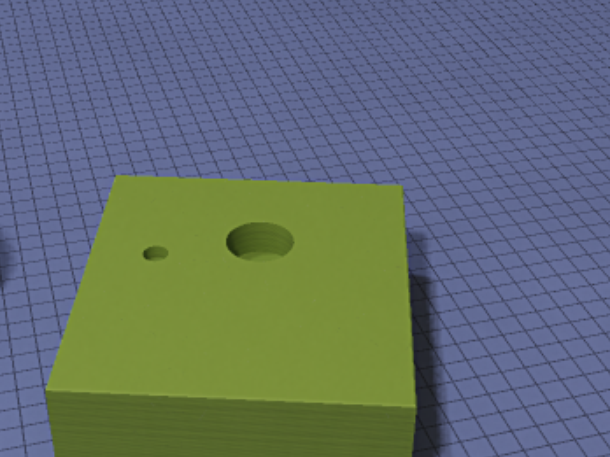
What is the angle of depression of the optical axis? 35°
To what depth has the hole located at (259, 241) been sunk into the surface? 0.5 inches
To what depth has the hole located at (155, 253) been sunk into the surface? 0.2 inches
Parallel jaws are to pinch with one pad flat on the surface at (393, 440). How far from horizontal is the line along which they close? 0°
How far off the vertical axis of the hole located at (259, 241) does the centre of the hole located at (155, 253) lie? 1.3 inches
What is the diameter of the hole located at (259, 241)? 0.9 inches
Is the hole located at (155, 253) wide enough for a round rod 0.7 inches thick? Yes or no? no
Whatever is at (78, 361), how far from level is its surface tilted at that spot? 0°
